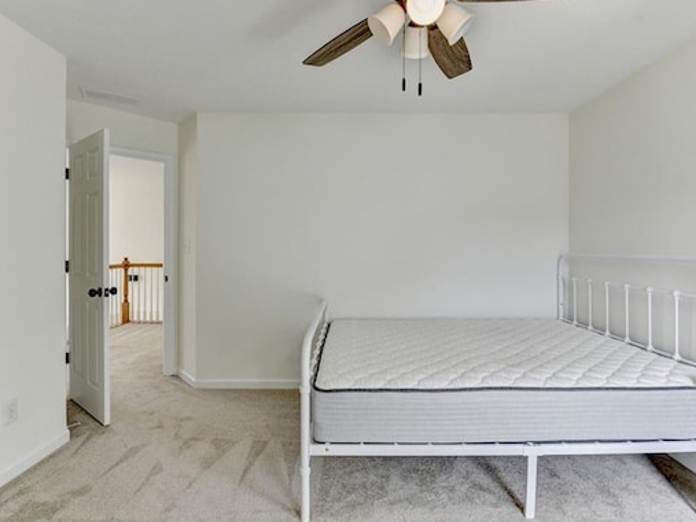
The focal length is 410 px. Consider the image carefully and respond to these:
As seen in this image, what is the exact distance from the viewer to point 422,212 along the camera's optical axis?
3.37 metres

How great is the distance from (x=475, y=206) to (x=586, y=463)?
197 centimetres

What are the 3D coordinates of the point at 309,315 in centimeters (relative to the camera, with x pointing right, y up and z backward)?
(-31, -45, -344)

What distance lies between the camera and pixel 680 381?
1731mm

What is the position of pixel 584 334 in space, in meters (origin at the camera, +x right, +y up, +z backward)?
(1.57, -0.49, -2.61)

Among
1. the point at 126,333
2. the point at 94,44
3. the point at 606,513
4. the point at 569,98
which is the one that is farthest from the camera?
the point at 126,333

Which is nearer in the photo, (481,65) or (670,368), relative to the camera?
(670,368)

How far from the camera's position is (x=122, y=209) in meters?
6.94

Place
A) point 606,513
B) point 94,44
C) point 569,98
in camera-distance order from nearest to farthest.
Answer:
1. point 606,513
2. point 94,44
3. point 569,98

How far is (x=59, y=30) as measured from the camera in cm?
220

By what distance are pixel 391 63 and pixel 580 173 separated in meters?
1.80

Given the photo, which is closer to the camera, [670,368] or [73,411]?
[670,368]

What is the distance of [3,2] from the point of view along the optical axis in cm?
198

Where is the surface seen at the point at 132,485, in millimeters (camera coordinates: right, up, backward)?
(-1077, -1127, -2116)

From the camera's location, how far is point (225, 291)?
11.4 feet

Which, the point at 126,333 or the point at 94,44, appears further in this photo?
the point at 126,333

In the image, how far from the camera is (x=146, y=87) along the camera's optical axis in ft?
9.44

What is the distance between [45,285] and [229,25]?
177 cm

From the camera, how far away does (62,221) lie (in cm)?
252

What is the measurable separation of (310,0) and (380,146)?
5.29ft

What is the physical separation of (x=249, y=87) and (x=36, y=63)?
45.8 inches

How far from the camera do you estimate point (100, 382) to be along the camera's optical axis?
110 inches

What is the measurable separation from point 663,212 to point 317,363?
218 centimetres
